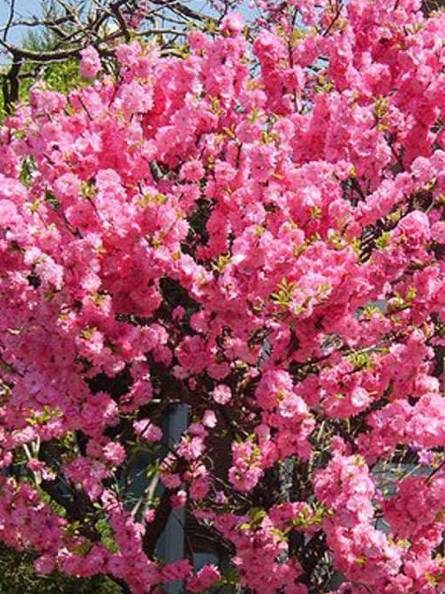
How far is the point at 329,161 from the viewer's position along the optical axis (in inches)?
191

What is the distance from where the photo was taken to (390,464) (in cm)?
486

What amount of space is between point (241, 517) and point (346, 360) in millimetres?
645

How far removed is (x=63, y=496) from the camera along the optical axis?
501cm

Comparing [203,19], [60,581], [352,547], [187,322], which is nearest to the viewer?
[352,547]

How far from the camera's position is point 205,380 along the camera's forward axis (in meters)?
4.59

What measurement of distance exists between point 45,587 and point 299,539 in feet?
7.72

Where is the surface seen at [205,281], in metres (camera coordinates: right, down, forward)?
(-0.06, -0.05, 4.26)

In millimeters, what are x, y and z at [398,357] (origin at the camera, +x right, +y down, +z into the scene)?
(600, 206, 4331)

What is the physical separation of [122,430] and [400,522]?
1.40 metres

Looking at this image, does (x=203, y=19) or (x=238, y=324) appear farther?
(x=203, y=19)

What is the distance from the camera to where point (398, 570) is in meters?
4.05

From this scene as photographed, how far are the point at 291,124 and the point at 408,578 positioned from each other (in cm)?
175

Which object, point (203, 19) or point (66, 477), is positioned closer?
point (66, 477)

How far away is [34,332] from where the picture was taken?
14.1ft

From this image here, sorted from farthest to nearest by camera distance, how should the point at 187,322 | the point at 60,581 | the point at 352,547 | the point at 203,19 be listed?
the point at 203,19 → the point at 60,581 → the point at 187,322 → the point at 352,547

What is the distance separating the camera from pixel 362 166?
485cm

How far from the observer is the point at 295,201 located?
4.49 metres

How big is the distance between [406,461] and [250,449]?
1.28 m

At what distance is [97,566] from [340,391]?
1.03 m

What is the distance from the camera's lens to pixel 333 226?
15.0ft

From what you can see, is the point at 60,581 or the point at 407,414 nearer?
the point at 407,414

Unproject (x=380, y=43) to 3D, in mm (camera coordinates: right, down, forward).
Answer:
(665, -1064, 5384)
